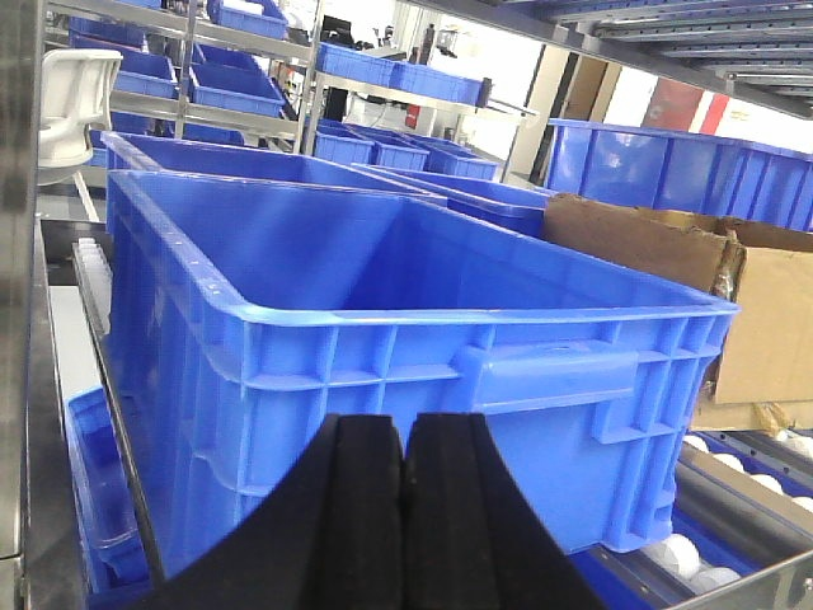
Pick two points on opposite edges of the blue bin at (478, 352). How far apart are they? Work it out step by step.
Physical size ≈ 42.9 cm
Edges: (112, 356), (719, 350)
Size in the image = √((719 - 112)² + (356 - 350)²) = 607 px
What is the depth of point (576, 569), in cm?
7.5
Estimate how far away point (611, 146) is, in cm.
111.0
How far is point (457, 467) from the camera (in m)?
0.094
